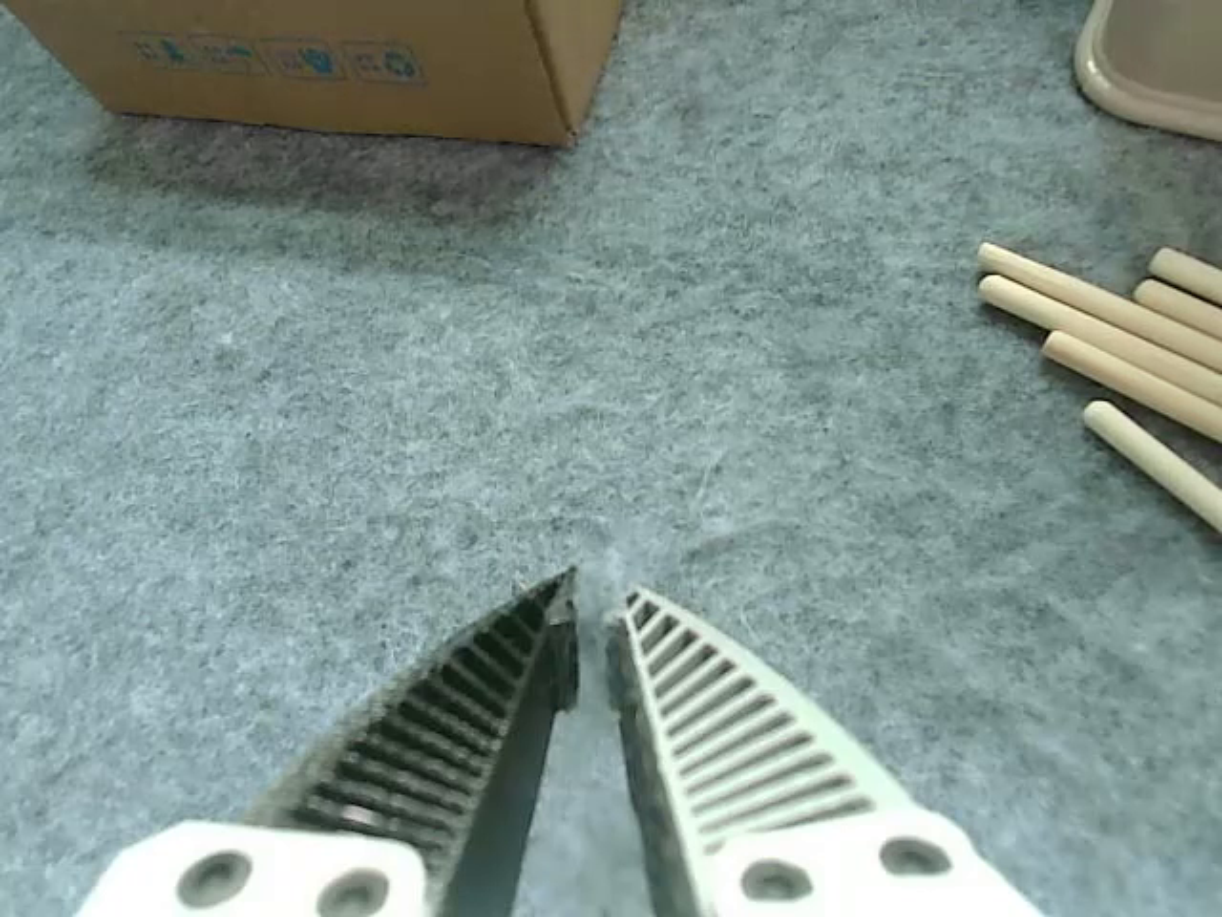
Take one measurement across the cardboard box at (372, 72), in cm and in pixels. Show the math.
Actual size ≈ 14.0 cm
Edges: (75, 72), (598, 72)
Apparent size = 598 − 75 = 523 px
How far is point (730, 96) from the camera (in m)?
0.209
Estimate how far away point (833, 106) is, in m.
0.203
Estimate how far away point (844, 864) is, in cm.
7.0
